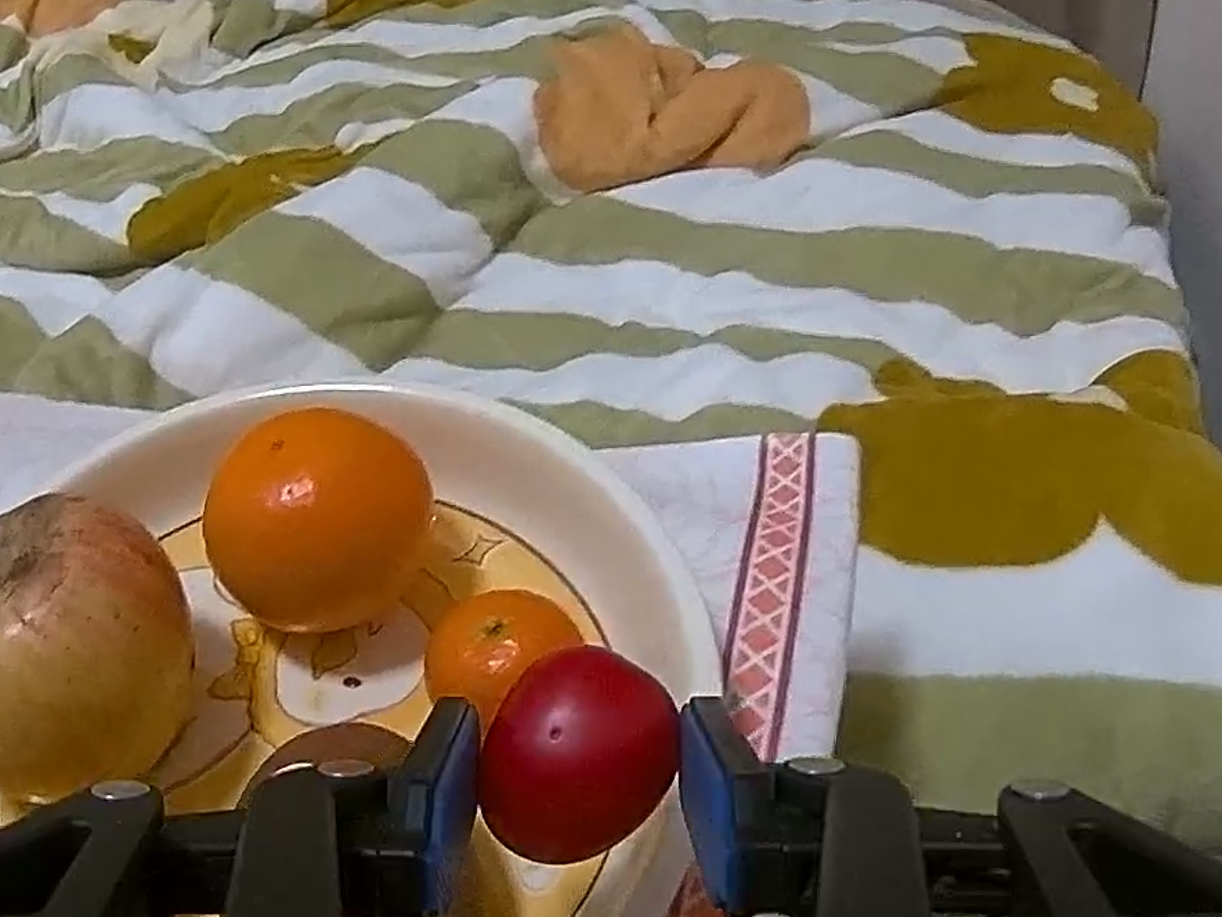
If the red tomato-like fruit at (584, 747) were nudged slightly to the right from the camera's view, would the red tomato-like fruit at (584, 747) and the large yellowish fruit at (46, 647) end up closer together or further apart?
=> Further apart.
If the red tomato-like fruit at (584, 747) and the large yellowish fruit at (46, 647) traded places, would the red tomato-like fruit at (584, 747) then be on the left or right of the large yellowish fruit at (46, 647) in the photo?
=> Left.
